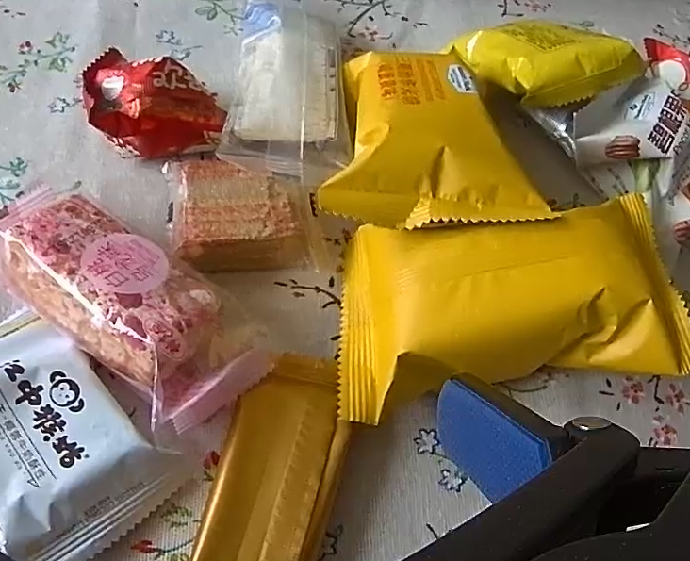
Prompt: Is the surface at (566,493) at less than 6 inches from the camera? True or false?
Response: True

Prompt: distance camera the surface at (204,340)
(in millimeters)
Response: Roughly 208 millimeters.

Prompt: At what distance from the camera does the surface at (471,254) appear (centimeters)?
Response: Around 21.3 centimeters.

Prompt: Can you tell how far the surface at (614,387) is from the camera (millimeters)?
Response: About 238 millimeters.

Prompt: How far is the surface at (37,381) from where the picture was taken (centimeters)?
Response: It's 19.6 centimeters away.

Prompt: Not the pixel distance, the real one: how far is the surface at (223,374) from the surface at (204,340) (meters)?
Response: ~0.012 meters

